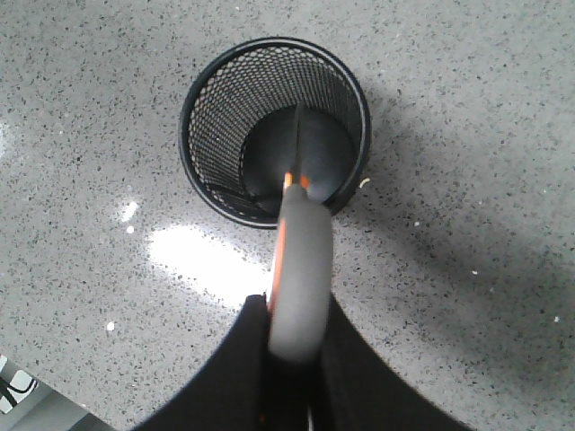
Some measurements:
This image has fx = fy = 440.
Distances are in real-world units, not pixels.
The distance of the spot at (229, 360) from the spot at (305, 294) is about nineteen millimetres.
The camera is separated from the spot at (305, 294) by eighty millimetres.
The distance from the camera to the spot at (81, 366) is three hundred four millimetres.
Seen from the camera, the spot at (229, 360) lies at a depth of eighty-one millimetres.
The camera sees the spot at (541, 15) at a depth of two hundred eighty-two millimetres.
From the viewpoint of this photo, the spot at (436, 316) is two hundred seventy-five millimetres away.
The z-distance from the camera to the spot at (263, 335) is ninety millimetres.
